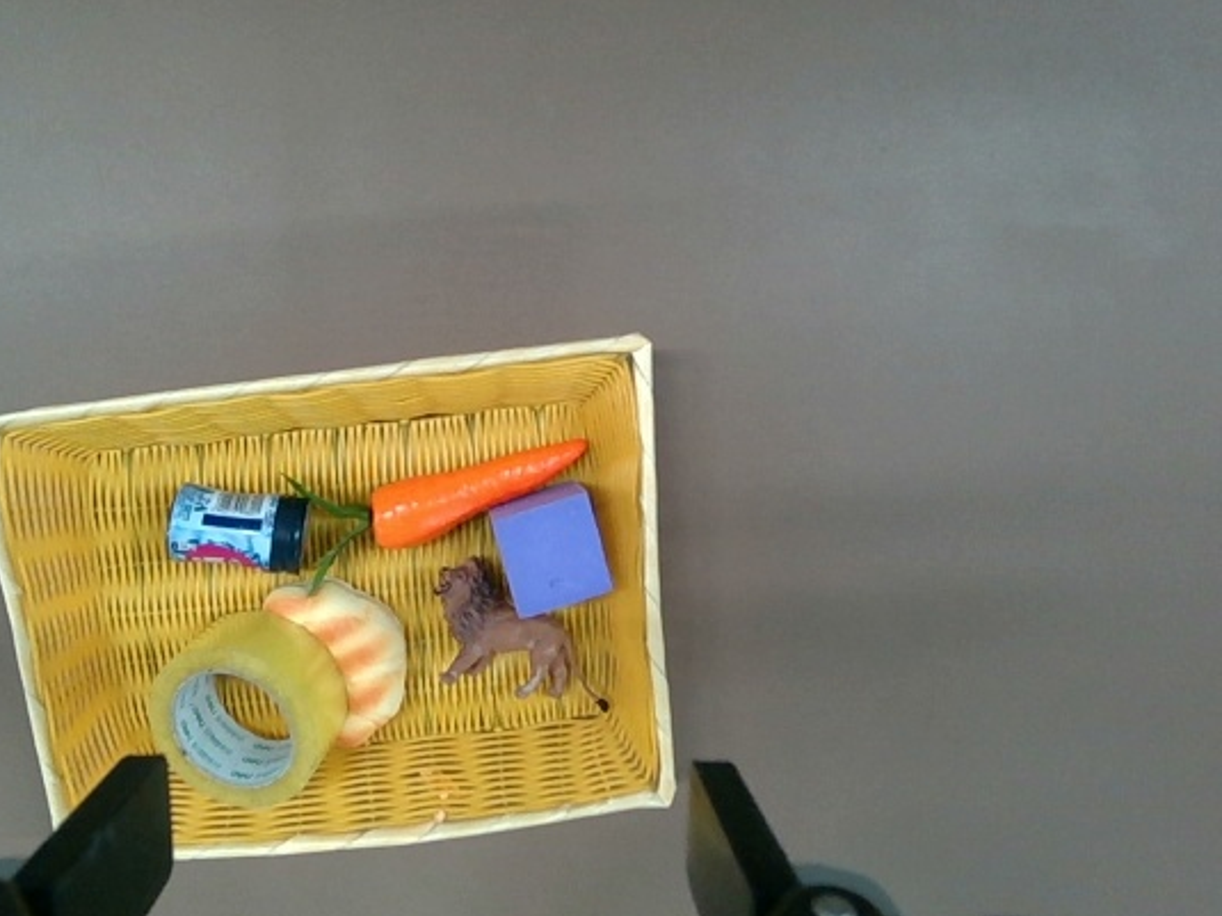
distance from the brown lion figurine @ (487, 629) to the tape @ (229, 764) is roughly 182 millimetres
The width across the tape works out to 122 millimetres.
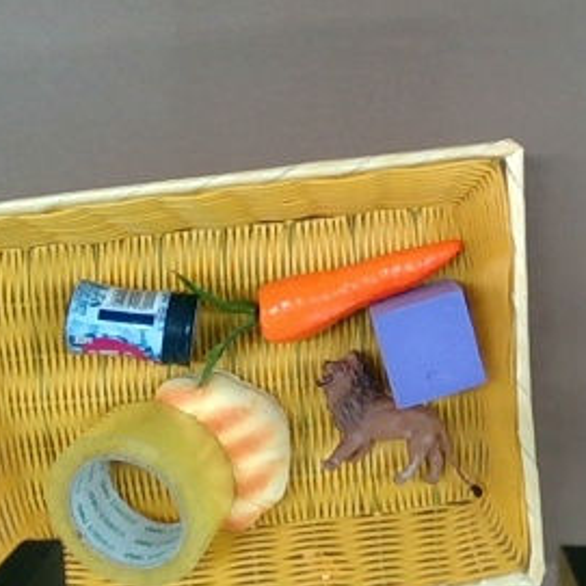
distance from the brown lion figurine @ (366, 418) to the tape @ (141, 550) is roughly 173 millimetres
